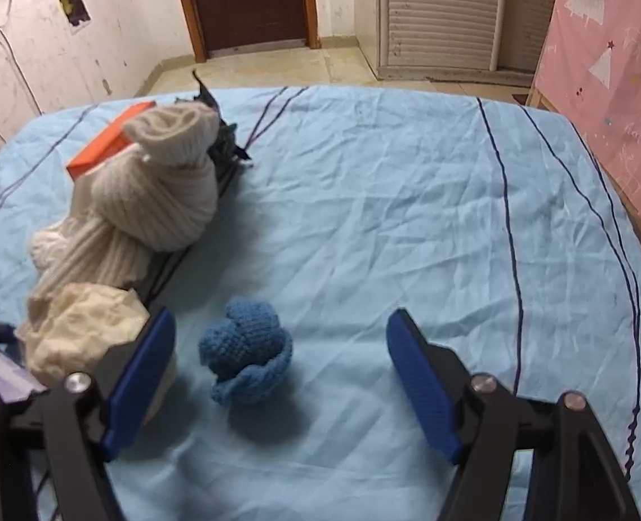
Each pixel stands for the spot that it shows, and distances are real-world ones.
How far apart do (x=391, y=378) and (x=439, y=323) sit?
0.105ft

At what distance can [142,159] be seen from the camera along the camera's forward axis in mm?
133

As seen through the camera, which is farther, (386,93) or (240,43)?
(240,43)

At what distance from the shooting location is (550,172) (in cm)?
19.5

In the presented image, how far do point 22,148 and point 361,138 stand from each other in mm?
343

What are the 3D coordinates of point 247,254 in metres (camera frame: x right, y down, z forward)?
(-0.035, -0.003, 0.167)

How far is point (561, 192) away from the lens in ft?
0.60

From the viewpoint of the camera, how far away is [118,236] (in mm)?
136

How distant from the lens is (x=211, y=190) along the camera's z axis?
0.524ft

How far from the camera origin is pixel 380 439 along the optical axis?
11.5 centimetres

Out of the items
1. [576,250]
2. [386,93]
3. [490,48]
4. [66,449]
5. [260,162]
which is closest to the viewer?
[66,449]

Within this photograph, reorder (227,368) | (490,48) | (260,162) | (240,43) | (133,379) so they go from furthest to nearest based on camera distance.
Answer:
(240,43) → (490,48) → (260,162) → (227,368) → (133,379)

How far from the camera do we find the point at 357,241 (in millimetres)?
170

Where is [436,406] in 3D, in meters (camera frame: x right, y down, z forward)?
(0.030, 0.037, 0.080)

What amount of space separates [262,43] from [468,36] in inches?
56.60

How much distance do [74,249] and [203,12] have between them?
2.54 meters

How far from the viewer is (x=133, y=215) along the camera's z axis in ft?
0.44

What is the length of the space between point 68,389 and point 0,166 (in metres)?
0.35

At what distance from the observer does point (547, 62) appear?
1.12 m

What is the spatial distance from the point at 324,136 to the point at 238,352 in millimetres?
161

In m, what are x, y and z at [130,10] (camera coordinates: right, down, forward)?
(-1.200, -1.615, 1.567)

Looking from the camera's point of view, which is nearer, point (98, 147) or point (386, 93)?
point (98, 147)

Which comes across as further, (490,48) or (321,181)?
(490,48)
